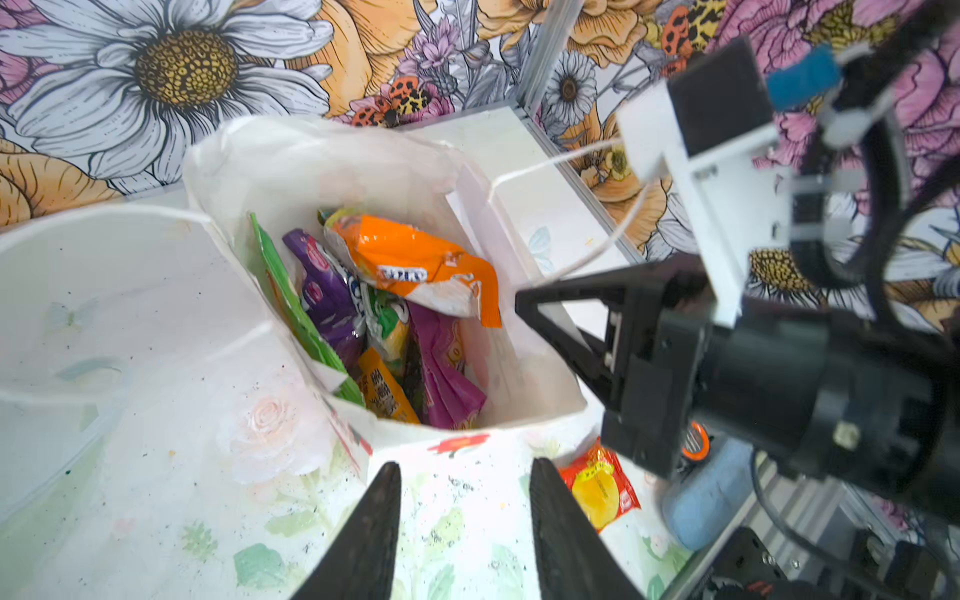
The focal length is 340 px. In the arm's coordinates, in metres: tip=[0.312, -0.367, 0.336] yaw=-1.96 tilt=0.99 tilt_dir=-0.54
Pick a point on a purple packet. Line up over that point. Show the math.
Purple packet: pixel (331, 305)
Where the gripper would land: (401, 488)
Offset right in the image ≈ -0.082 m
Offset up in the image ≈ 0.139 m
Image right, in the arm's axes = (cos(yaw), sin(yaw)) = (cos(-1.96), sin(-1.96)) = (-0.379, -0.925)
Image up, in the arm's axes = (-sin(yaw), cos(yaw)) = (0.925, -0.379)
Move = offset right × image right + offset up × image up = -0.082 × (-0.379, -0.925) + 0.139 × (0.925, -0.379) = (0.160, 0.023) m
Goal = tip + move = (0.312, -0.367) + (0.160, 0.023) = (0.472, -0.344) m
Length of the move = √(0.160² + 0.023²) = 0.162 m
Lined up already (within 0.02 m)? 0.162 ≥ 0.02, so no
